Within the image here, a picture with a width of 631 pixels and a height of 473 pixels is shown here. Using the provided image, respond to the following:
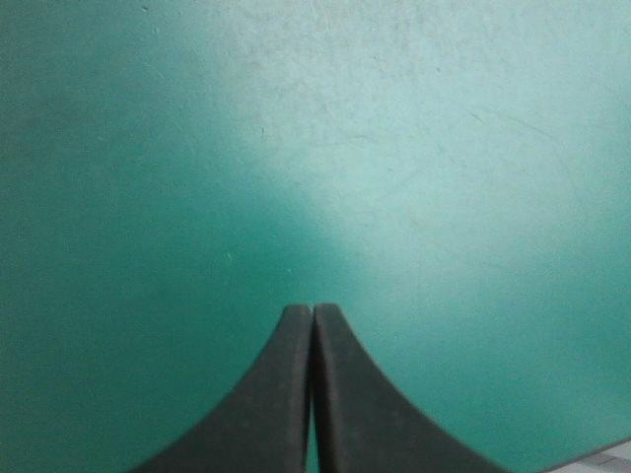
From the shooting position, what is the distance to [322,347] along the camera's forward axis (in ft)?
0.309

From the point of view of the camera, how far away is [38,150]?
0.829ft

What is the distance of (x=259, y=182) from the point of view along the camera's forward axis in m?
0.255

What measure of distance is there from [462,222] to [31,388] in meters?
0.239

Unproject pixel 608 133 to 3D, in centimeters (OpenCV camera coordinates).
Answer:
(15.7, -4.2, 26.0)

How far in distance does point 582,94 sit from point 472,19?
70 mm

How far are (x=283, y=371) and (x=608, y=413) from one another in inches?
9.85

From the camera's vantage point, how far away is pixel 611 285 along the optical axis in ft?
0.852

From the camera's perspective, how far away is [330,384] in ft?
0.269

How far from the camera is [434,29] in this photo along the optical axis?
25.8 cm

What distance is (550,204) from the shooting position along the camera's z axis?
0.260 m

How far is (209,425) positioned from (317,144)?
0.199 m

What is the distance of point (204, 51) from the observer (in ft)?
0.836

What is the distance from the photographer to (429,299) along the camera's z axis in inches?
10.15

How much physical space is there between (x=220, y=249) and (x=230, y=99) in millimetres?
79

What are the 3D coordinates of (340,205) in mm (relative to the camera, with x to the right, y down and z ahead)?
(15, -4, 257)

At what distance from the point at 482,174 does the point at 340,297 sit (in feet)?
0.325

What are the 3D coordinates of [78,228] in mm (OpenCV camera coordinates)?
(-120, 8, 253)
